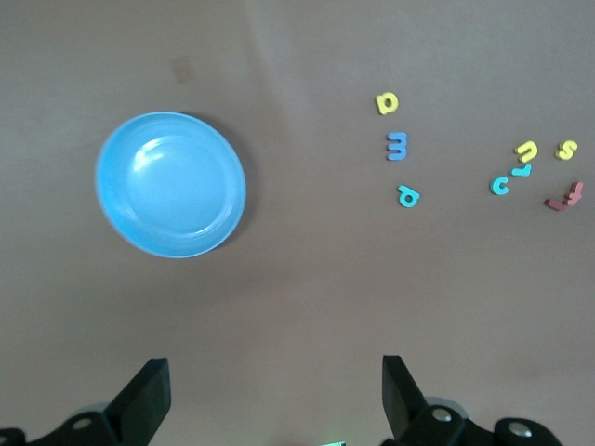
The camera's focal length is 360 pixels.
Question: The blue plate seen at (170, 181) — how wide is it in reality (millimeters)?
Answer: 199

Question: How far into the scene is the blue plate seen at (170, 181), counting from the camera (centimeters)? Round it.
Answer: 50

